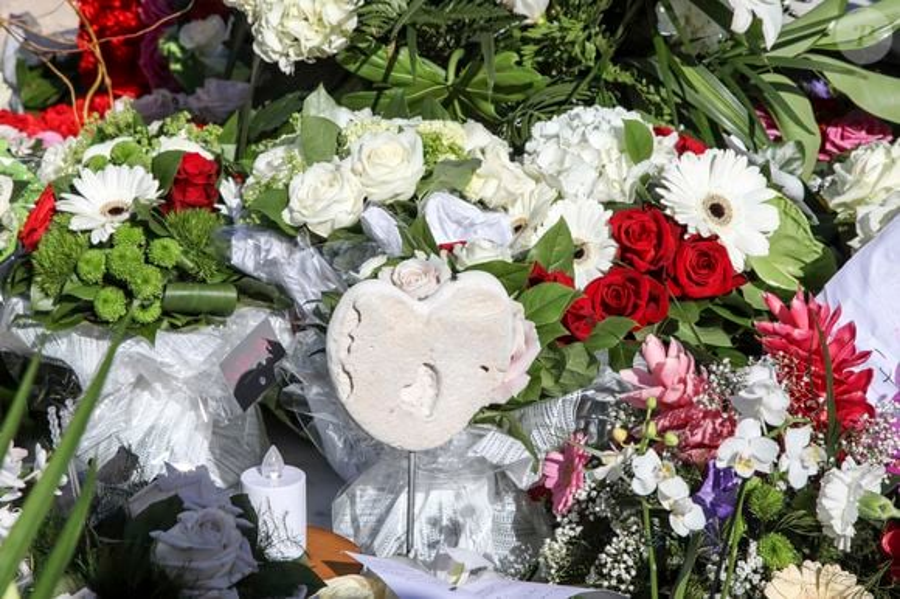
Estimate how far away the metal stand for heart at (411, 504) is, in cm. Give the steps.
Opposite edges: (411, 451), (409, 557)
Physical size ~ 9.6 cm
Apparent size = sqrt((411 - 409)**2 + (557 - 451)**2) = 106 px
Focal length ~ 3330 px
Distance = focal length * physical size / apparent size = 3330 * 9.6 / 106 = 301.6 cm
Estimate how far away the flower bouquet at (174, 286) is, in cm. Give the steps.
Opposite edges: (139, 116), (141, 475)
Physical size ~ 34.6 cm
Apparent size = sqrt((141 - 139)**2 + (475 - 116)**2) = 359 px
Distance = focal length * physical size / apparent size = 3330 * 34.6 / 359 = 320.9 cm
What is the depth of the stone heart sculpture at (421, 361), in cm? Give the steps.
Opposite edges: (326, 346), (517, 346)
Physical size ~ 16.8 cm
Apparent size = 517 - 326 = 191 px
Distance = focal length * physical size / apparent size = 3330 * 16.8 / 191 = 292.9 cm
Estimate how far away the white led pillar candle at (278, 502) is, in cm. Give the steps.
Opposite edges: (267, 450), (301, 557)
Physical size ~ 10.0 cm
Apparent size = sqrt((301 - 267)**2 + (557 - 450)**2) = 112 px
Distance = focal length * physical size / apparent size = 3330 * 10.0 / 112 = 297.3 cm
